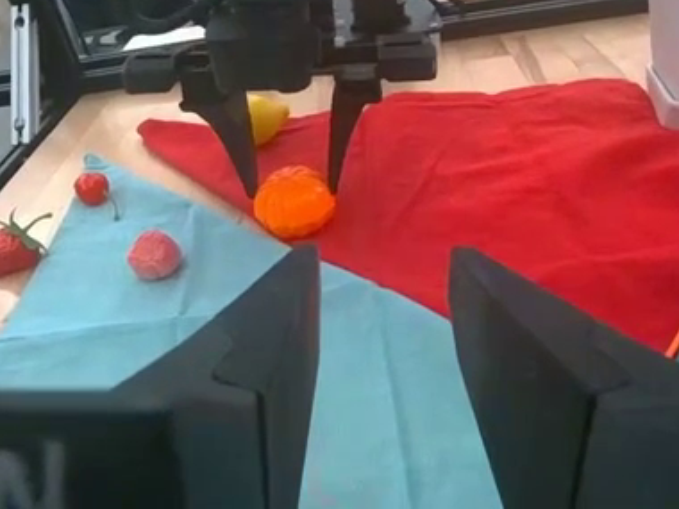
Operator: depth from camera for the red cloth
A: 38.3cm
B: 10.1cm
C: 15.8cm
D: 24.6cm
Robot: A
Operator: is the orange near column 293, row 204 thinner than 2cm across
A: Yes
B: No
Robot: B
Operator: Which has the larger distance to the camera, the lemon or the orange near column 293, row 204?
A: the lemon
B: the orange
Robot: A
